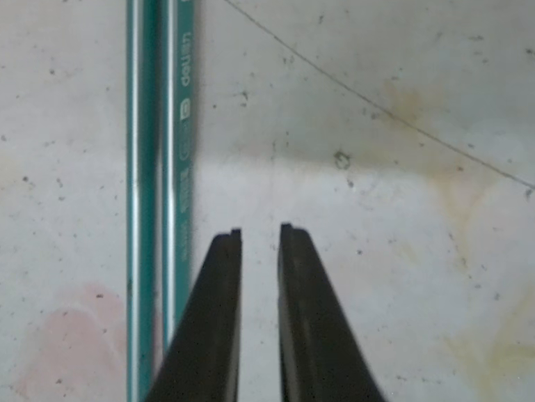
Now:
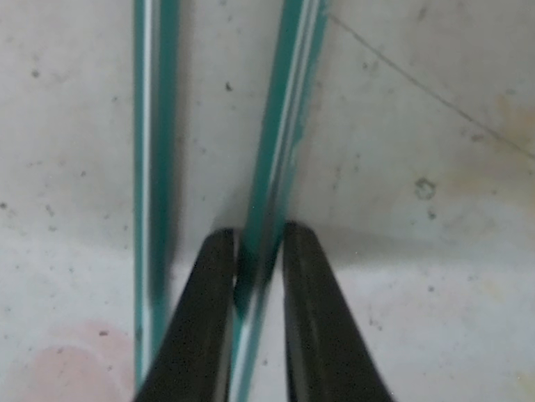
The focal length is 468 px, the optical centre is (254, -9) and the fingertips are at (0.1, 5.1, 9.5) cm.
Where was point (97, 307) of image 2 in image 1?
[95, 270]
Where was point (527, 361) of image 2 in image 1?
[452, 324]
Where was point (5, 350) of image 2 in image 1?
[22, 312]
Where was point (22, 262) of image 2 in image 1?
[38, 229]
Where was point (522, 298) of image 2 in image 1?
[436, 261]
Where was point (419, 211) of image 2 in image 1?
[340, 180]
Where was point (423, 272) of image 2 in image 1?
[350, 236]
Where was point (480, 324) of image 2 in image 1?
[405, 287]
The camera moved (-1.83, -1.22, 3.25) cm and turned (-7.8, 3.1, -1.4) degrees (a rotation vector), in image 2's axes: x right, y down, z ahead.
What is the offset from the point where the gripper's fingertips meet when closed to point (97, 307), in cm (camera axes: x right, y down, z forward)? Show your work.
In image 1: (95, 270)
Lens distortion: small
With the camera's turn undone = (95, 270) rotated by (7.8, -3.1, 1.4) degrees = (72, 190)
Disparity in y = 190 − 307 = -117 px
Pixels from centre = 190 − (-9) = 199 px
Depth = (focal length × move down − pixels from centre × move ahead) / disparity = (468 × (-1.22) − 199 × 3.25) / (-117) = (-570.96 − 646.75) / (-117) = -1217.71 / (-117) = 10.4 cm
Right of the camera ≈ -3.5 cm
Down from the camera ≈ 6.6 cm
From the fingertips = (right, down, depth) − fingertips = (-3.5, 6.6, 10.4) − (0.1, 5.1, 9.5) = (-3.6, 1.5, 0.9) cm
Between the fingers? maybe
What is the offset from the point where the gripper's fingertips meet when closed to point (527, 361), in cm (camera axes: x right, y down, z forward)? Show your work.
In image 1: (452, 324)
Lens distortion: small
With the camera's turn undone = (452, 324) rotated by (7.8, -3.1, 1.4) degrees = (402, 235)
Disparity in y = 235 − 361 = -126 px
Pixels from centre = 235 − (-9) = 244 px
Depth = (focal length × move down − pixels from centre × move ahead) / disparity = (468 × (-1.22) − 244 × 3.25) / (-126) = (-570.96 − 793) / (-126) = -1363.96 / (-126) = 10.8 cm
Right of the camera ≈ 6.3 cm
Down from the camera ≈ 8.0 cm
From the fingertips = (right, down, depth) − fingertips = (6.3, 8.0, 10.8) − (0.1, 5.1, 9.5) = (6.2, 2.9, 1.3) cm
Between the fingers? no
